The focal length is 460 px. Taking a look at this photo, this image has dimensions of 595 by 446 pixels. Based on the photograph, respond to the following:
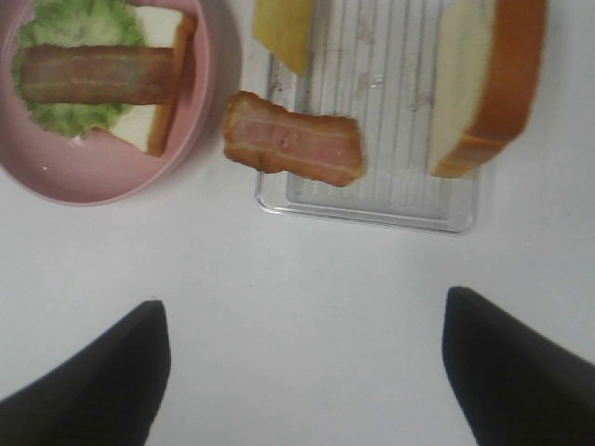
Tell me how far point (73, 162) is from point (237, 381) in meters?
0.212

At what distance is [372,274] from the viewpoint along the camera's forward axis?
322mm

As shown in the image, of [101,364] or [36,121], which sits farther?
[36,121]

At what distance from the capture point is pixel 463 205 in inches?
12.22

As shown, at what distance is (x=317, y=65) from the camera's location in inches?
13.23

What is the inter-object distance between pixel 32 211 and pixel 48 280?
0.190 ft

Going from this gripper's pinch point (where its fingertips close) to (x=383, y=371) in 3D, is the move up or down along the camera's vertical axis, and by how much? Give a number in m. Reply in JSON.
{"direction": "down", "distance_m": 0.081}

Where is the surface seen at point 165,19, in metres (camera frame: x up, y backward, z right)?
(0.134, -0.335, -0.094)

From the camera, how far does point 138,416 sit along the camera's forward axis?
100 millimetres

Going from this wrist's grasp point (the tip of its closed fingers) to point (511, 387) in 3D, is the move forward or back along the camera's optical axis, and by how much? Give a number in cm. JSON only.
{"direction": "back", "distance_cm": 3.2}

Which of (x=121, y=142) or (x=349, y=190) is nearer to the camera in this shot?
(x=349, y=190)

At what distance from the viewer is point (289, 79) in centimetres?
33.9

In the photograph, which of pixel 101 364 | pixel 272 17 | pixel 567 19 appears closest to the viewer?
pixel 101 364

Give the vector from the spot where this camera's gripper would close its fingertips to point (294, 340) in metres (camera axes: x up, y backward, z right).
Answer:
(-0.064, -0.211, -0.003)

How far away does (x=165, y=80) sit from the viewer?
1.082ft

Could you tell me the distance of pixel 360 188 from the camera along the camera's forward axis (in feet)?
1.072

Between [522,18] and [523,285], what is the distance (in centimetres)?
18.2

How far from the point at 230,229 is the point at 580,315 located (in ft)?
0.781

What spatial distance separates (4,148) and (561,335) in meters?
0.420

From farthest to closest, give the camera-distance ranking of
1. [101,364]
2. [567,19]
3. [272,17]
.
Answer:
[567,19] → [272,17] → [101,364]

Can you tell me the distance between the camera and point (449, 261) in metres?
0.311

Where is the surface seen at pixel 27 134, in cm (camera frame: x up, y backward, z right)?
(5.8, -37.7, -21.7)

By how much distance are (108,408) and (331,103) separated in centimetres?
27.7

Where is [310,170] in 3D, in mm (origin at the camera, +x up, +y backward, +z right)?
(24, -314, 9)

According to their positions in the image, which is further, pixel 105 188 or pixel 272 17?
pixel 105 188

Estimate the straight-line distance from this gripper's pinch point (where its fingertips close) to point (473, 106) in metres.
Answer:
0.129

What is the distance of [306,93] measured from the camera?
337mm
